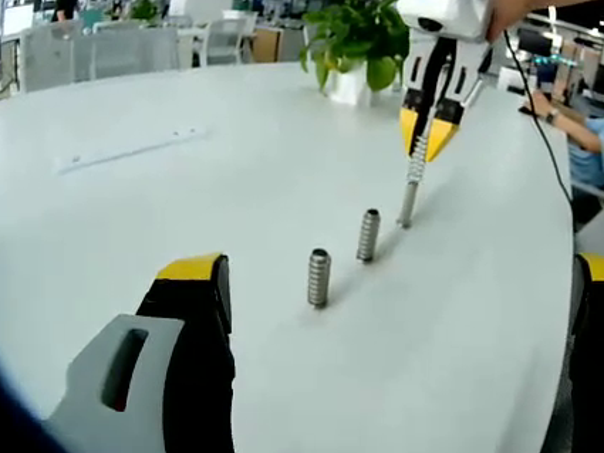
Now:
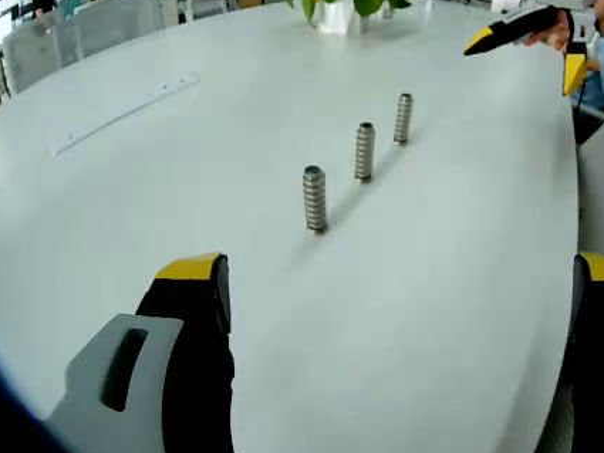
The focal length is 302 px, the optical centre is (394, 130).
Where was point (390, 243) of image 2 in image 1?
[388, 323]
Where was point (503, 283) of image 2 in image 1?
[494, 364]
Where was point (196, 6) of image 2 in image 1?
[211, 49]
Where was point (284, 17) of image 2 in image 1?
[297, 80]
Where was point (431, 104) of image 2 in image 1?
[435, 189]
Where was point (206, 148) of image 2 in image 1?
[213, 207]
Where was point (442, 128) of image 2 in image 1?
[444, 213]
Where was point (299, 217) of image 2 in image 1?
[301, 291]
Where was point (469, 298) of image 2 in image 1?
[460, 378]
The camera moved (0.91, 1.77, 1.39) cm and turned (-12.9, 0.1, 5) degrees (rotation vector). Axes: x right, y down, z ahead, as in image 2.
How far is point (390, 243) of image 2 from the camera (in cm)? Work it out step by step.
Same point in image 1: (388, 323)
Lens distortion: too large to triangulate
Depth by eye: about 21.9 cm
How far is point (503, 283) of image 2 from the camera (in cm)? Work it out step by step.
Same point in image 1: (494, 364)
Lens distortion: too large to triangulate
Depth by eye: about 19.2 cm
